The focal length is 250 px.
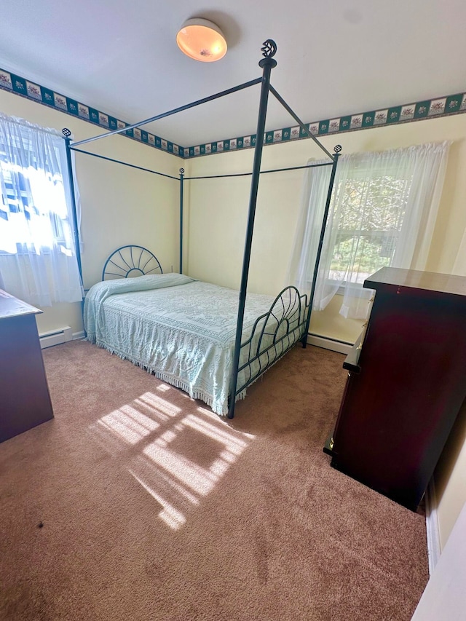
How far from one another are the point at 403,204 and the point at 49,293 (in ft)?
11.5

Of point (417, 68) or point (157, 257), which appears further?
point (157, 257)

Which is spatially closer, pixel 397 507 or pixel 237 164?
pixel 397 507

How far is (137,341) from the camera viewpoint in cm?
223

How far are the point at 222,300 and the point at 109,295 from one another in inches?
46.4

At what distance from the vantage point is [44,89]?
2211mm

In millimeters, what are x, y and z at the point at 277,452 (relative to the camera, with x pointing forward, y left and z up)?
(1521, -273, -879)

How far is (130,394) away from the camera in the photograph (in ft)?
6.39

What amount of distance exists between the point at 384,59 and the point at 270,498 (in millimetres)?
2859

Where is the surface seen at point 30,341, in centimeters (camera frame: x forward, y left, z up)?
(151, 125, -19)

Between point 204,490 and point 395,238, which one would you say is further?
point 395,238

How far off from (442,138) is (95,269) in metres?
3.69

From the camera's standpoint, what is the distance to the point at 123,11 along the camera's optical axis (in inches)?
57.5

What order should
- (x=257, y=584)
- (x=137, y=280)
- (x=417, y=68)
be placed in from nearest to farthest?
(x=257, y=584) → (x=417, y=68) → (x=137, y=280)

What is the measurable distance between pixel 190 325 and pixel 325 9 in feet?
6.76

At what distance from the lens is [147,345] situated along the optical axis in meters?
2.15

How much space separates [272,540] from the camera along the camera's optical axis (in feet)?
3.51

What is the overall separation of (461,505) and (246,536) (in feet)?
2.82

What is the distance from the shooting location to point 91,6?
1.44m

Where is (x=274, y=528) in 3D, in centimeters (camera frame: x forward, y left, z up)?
(112, -19, -99)

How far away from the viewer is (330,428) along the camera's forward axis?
1.73 m

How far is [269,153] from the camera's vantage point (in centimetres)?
299

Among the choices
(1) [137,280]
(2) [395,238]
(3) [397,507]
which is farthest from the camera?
(1) [137,280]
